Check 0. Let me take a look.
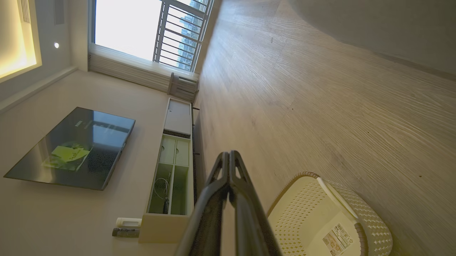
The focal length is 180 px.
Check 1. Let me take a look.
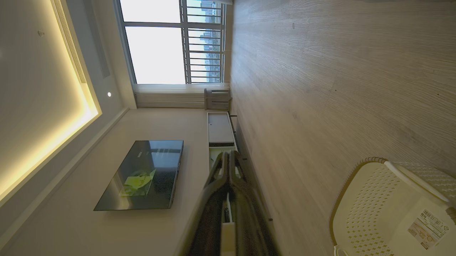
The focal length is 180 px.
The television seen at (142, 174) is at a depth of 2.082m.
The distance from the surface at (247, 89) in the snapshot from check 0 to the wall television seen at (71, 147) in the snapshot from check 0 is 1.851m.
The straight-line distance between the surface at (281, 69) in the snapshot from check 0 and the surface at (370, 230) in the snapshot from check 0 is 0.770m.
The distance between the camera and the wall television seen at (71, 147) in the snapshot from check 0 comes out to 1.749m.
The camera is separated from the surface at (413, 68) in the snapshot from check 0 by 0.386m.
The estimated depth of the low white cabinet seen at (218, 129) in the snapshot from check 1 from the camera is 2.407m.
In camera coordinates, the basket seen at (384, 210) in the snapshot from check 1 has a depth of 0.445m.
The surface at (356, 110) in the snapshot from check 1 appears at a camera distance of 0.585m.
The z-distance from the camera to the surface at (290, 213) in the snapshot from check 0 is 0.522m.
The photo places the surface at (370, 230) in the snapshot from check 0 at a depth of 0.320m.
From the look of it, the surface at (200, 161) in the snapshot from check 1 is 2.405m from the camera.
